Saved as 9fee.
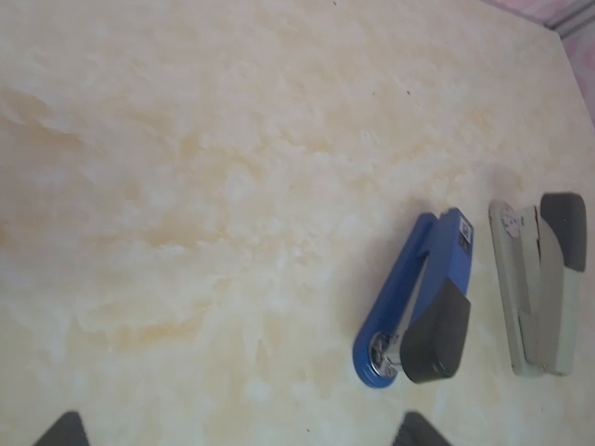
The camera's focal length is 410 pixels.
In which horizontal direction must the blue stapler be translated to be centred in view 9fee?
Left.
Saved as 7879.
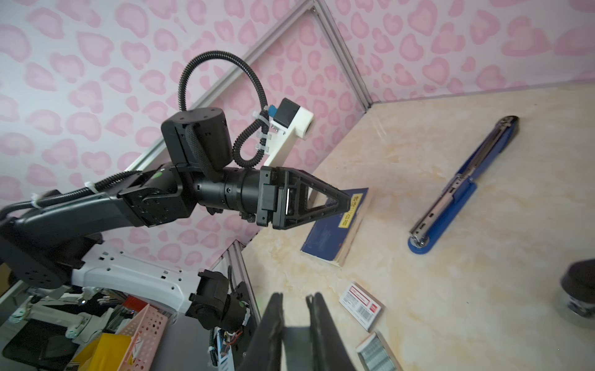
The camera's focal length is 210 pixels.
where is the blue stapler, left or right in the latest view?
Right.
